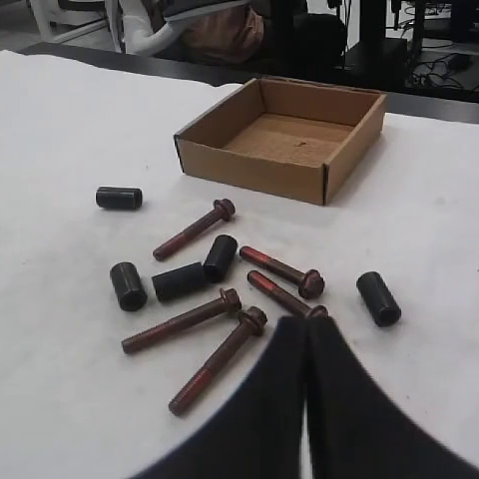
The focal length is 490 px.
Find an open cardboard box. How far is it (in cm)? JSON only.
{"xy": [284, 138], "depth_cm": 51.5}
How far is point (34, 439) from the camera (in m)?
0.256
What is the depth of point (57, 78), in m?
0.691
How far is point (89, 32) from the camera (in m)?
3.336
